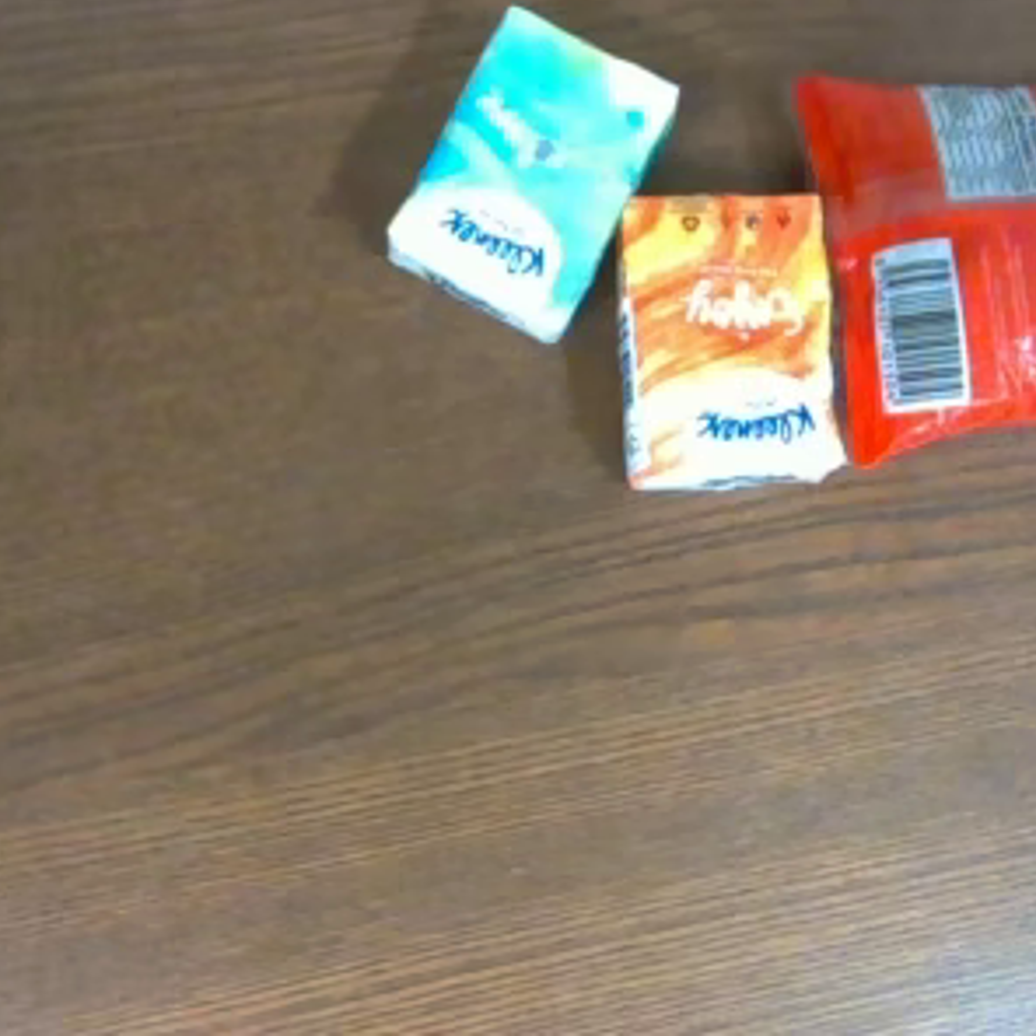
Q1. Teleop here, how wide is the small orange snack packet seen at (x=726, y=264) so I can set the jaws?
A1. approximately 5.4 cm

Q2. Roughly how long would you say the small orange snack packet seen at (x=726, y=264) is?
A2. approximately 7.6 cm

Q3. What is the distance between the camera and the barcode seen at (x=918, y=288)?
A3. approximately 29.3 cm

